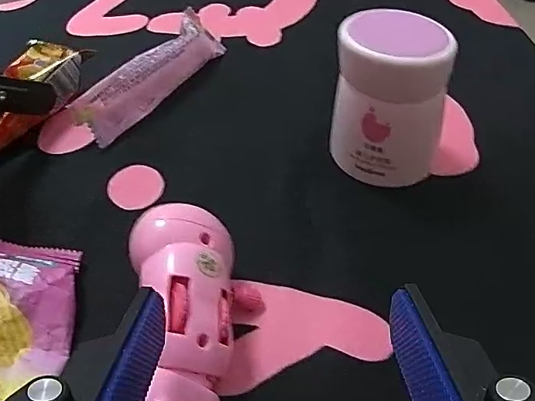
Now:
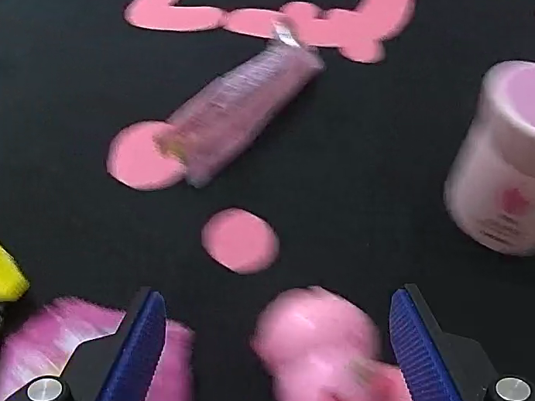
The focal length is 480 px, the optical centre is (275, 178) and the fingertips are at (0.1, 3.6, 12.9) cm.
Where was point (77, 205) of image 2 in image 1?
[5, 170]
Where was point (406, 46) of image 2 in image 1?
[304, 31]
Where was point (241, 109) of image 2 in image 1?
[144, 83]
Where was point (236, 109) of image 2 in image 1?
[139, 83]
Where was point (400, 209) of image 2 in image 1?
[281, 156]
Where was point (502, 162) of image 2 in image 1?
[354, 91]
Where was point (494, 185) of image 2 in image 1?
[352, 115]
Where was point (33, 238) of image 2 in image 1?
out of view
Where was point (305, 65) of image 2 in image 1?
[206, 48]
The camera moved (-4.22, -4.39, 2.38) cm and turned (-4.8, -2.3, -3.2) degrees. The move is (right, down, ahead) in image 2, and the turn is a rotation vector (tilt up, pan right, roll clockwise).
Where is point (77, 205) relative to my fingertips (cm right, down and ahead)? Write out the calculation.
In image 1: (5, 170)
Lens distortion: large, but it has little effect on this depth
With the camera's turn undone = (5, 170) rotated by (4.8, 2.3, 3.2) degrees = (30, 116)
Parallax in y = 116 - 205 = -89 px
Pixels from centre = 116 - 178 = -62 px
Depth = (focal length × move down - pixels from centre × move ahead) / parallax = (480 × (-4.39) - (-62) × 2.38) / (-89) = (-2107.2 - (-147.56)) / (-89) = -1959.64 / (-89) = 22.0 cm
Right of the camera ≈ -9.7 cm
Down from the camera ≈ 1.3 cm
Offset = (right, down, depth) - fingertips = (-9.7, 1.3, 22.0) - (0.1, 3.6, 12.9) = (-9.8, -2.3, 9.1) cm
If I closed now, would that point be between the fingertips? no
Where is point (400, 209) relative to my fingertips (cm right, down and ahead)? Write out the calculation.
In image 1: (281, 156)
Lens distortion: small
With the camera's turn undone = (281, 156) rotated by (4.8, 2.3, 3.2) degrees = (303, 116)
Parallax in x = 303 - 400 = -97 px
Pixels from centre = 303 - 275 = 28 px
Depth = (focal length × move right - pixels from centre × move ahead) / parallax = (480 × (-4.22) - 28 × 2.38) / (-97) = (-2025.6 - 66.64) / (-97) = -2092.24 / (-97) = 21.6 cm
Right of the camera ≈ 5.8 cm
Down from the camera ≈ 1.4 cm
Offset = (right, down, depth) - fingertips = (5.8, 1.4, 21.6) - (0.1, 3.6, 12.9) = (5.7, -2.2, 8.7) cm
If I closed now, would that point be between the fingertips? no
